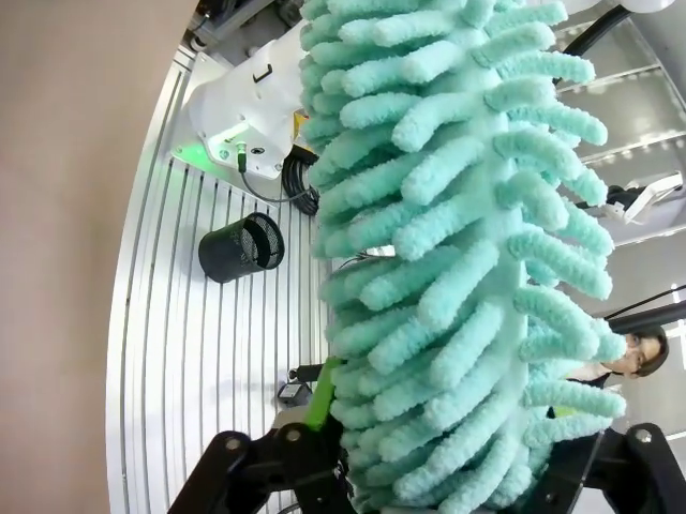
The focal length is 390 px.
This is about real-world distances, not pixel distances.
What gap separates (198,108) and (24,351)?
43.5 centimetres

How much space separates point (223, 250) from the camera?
0.518 metres

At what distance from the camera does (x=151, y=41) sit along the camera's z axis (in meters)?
0.351

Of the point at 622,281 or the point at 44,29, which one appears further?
the point at 622,281

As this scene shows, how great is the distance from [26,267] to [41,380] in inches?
3.42

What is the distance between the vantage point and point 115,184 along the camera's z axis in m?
0.301

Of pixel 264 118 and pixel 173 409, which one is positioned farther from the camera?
pixel 264 118

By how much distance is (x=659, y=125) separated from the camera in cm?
193.9

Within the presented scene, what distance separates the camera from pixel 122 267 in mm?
447

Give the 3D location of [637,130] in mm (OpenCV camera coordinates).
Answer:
(2061, -929, 2046)

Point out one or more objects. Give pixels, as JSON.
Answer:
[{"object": "duster", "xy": [461, 269]}]

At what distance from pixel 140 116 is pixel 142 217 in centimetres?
18.8

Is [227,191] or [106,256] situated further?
[227,191]

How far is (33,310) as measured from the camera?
0.226m

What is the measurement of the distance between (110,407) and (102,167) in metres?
0.281

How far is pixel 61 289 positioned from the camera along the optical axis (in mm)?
250

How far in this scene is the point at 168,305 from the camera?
1.629ft

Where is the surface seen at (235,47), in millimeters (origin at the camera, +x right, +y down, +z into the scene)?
(-492, -985, 1544)
